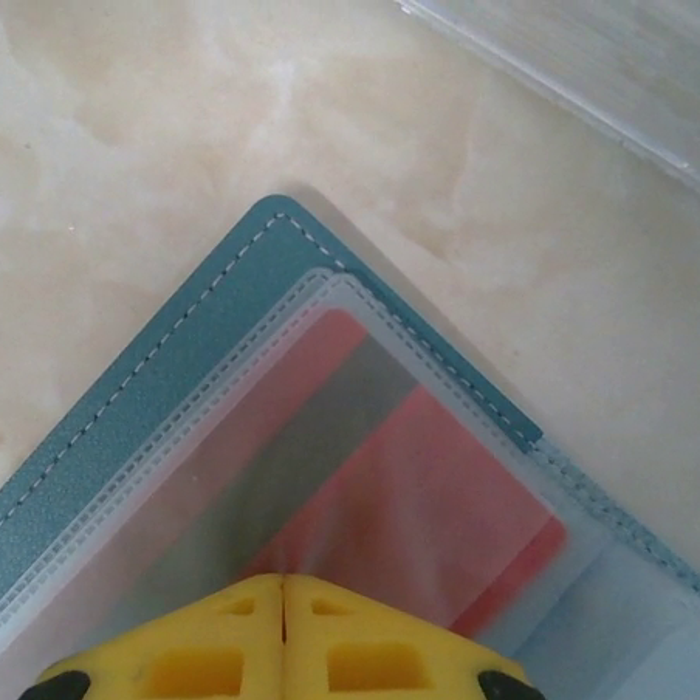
**Question:** What is the fingertip distance to the sleeved credit card at (431, 482)?
A) 0.7 inches
B) 2.2 inches
C) 1.2 inches
**Answer:** C) 1.2 inches

**Question:** Quick sanity check: is the card holder at (92, 466) closer than 3 inches to the end effector tips?
A) Yes
B) No
**Answer:** A) Yes

